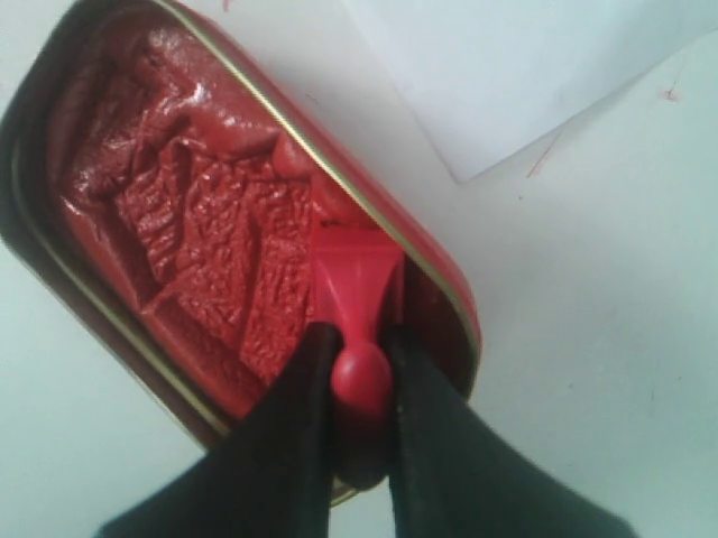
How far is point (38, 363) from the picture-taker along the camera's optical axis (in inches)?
7.37

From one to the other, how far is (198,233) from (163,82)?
0.133 feet

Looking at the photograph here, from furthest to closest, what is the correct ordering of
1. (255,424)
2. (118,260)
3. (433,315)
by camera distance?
(118,260), (433,315), (255,424)

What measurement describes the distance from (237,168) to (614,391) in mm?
141

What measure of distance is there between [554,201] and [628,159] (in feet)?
0.082

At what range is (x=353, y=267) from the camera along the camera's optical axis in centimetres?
11.1

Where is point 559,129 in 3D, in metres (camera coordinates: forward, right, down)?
(0.169, 0.061, -0.035)

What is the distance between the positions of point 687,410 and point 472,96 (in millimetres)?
126

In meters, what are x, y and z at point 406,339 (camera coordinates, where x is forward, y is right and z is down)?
(0.112, 0.010, 0.019)

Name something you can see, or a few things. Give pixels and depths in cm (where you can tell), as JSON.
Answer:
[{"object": "white paper", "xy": [527, 67], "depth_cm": 16.6}, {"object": "counter", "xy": [606, 360], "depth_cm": 18.2}, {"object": "red stamp", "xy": [357, 280], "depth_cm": 10.9}, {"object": "open tin", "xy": [450, 298]}]

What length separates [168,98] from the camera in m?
0.146

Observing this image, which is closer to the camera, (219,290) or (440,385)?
(440,385)

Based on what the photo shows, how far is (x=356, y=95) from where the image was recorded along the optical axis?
0.168 m

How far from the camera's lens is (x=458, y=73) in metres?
0.166

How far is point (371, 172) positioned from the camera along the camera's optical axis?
17.0 cm

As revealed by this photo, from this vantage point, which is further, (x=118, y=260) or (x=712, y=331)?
(x=712, y=331)

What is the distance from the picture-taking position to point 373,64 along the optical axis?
16.6 centimetres

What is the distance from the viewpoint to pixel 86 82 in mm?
150
